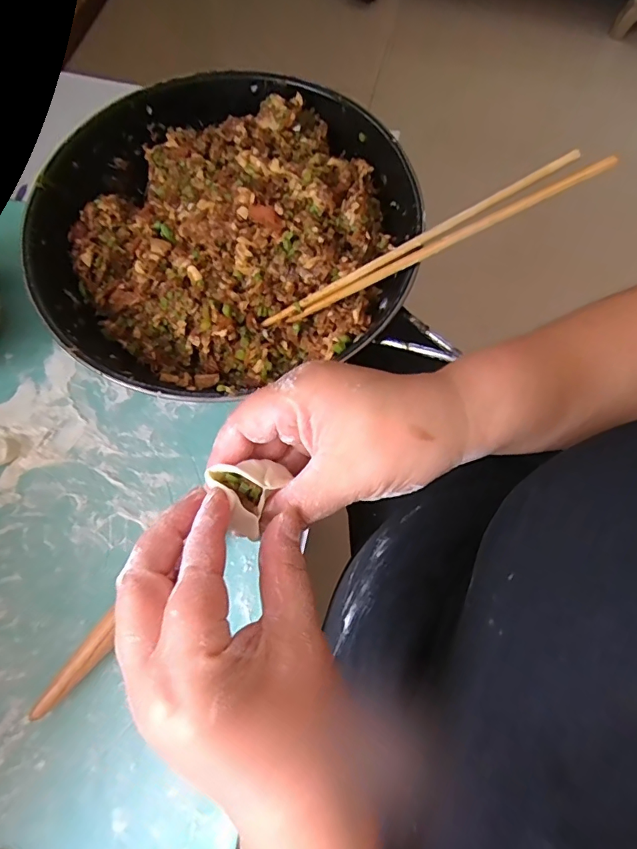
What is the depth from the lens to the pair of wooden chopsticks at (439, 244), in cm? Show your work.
Opposite edges: (262, 327), (607, 157)
True size across the view: about 28.8 cm
Size in pixels = sqrt((607 - 262)^2 + (327 - 157)^2) = 385 px
Focal length: about 470 px
Distance from the camera = focal length * true size / size in pixels = 470 * 28.8 / 385 = 35.2 cm
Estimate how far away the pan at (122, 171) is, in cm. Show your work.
Opposite edges: (22, 229), (422, 229)
True size across the view: about 34.0 cm
Size in pixels = 422 - 22 = 400 px
Distance from the camera = focal length * true size / size in pixels = 470 * 34.0 / 400 = 40.0 cm
